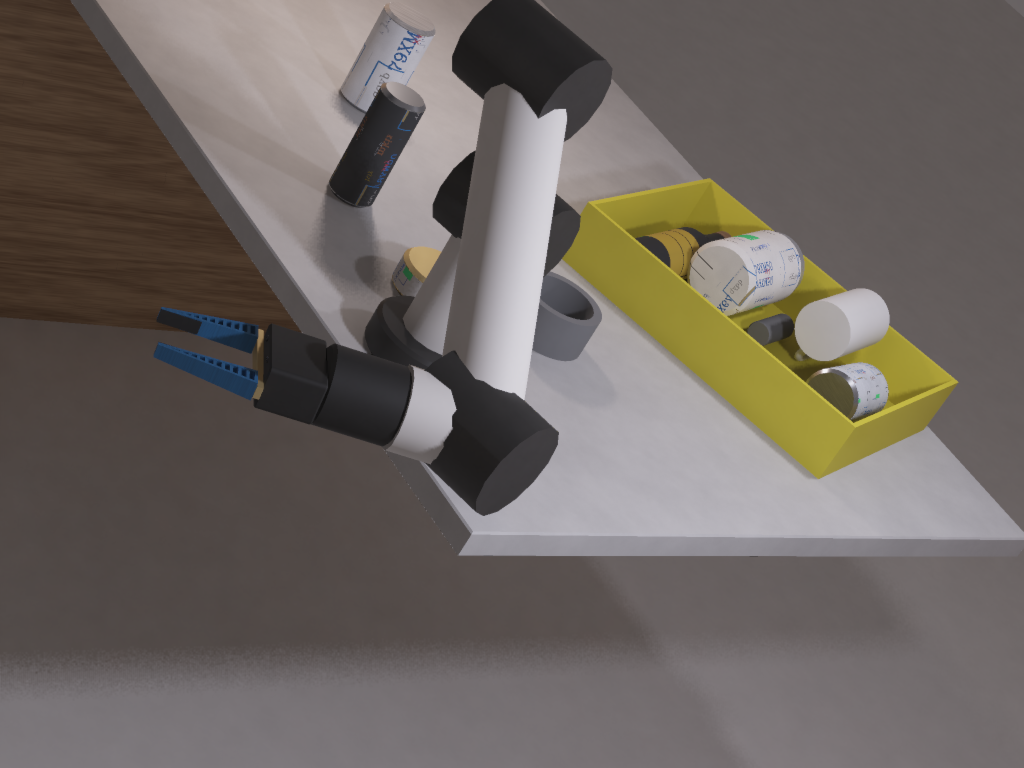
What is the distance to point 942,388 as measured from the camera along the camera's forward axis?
2.714 meters

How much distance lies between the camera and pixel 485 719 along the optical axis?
310.7 centimetres

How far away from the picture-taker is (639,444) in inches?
94.30

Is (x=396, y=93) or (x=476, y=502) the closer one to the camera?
(x=476, y=502)

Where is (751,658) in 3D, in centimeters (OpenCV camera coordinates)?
(36.6, 42.0, 357.5)

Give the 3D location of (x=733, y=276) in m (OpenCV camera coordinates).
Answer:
(0.254, -0.123, 2.683)

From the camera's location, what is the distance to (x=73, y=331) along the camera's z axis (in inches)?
132.44

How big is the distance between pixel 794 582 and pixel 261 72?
1.550m

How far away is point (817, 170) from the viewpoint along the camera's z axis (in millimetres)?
5521

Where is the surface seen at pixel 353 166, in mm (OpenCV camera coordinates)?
(-168, -231, 2481)

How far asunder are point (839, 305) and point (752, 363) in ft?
0.566

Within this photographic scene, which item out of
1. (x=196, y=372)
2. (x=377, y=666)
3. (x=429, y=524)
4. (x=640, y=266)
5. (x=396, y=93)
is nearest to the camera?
(x=196, y=372)

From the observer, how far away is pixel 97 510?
3.050m

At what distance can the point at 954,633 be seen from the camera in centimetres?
397.6

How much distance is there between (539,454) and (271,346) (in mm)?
243

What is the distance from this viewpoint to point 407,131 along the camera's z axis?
246.4 centimetres

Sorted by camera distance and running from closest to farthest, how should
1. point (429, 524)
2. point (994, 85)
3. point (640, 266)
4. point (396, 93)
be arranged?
point (396, 93), point (640, 266), point (429, 524), point (994, 85)

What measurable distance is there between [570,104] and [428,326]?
31.4 cm

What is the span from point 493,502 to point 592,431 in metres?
0.428

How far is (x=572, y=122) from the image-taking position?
2.063 m

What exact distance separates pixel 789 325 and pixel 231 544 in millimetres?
848

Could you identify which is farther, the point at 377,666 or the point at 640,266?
the point at 377,666
